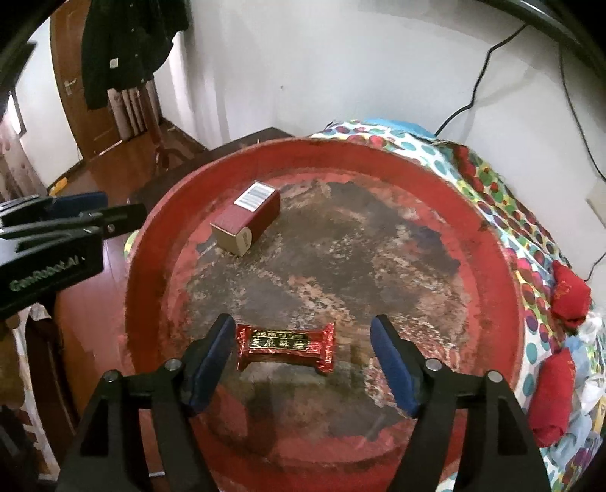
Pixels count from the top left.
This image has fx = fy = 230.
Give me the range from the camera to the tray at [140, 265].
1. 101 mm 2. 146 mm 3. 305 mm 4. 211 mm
2. 146 mm
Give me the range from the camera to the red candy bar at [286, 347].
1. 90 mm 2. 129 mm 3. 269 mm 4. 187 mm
2. 129 mm
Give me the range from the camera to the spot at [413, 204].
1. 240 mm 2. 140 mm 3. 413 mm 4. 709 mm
1. 240 mm
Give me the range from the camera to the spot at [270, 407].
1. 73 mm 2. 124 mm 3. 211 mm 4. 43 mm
2. 124 mm
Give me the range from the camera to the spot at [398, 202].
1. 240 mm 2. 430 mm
1. 240 mm
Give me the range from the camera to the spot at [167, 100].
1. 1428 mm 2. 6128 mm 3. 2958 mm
1. 1428 mm
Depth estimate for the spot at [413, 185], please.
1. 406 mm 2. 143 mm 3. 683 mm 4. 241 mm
4. 241 mm
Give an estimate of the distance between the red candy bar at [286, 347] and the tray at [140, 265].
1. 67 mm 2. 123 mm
2. 123 mm
